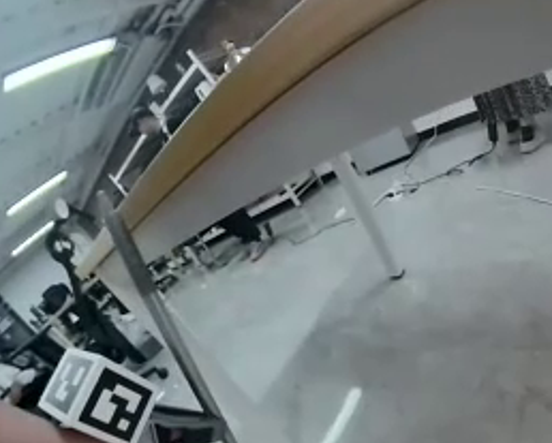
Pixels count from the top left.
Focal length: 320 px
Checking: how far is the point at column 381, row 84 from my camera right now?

Depth: 0.164 metres.

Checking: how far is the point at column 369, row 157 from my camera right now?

Depth: 3.021 metres.

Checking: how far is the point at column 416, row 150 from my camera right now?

Depth: 2.939 metres.

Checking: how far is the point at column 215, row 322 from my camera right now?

Depth: 1.948 metres.

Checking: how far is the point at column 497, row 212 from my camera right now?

Depth: 1.327 metres.

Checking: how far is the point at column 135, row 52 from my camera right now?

Depth: 3.472 metres.

